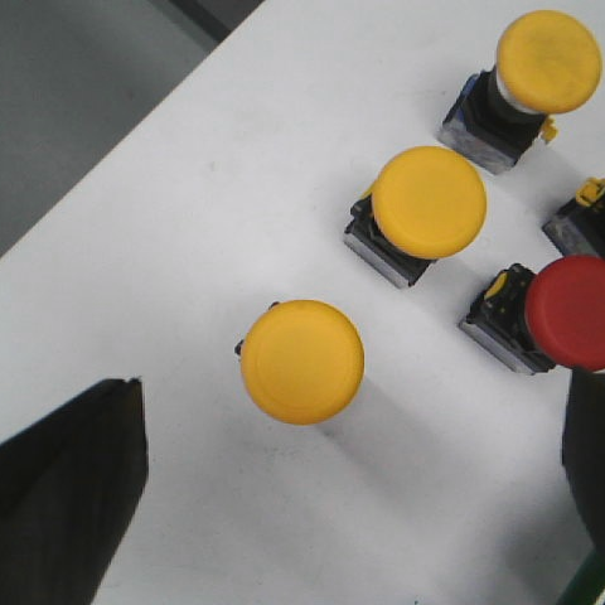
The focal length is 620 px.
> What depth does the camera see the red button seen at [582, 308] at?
About 20 cm.
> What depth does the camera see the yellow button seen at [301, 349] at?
About 19 cm.
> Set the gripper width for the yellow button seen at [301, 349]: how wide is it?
About 4 cm.
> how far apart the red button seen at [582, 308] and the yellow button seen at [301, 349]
About 9 cm.
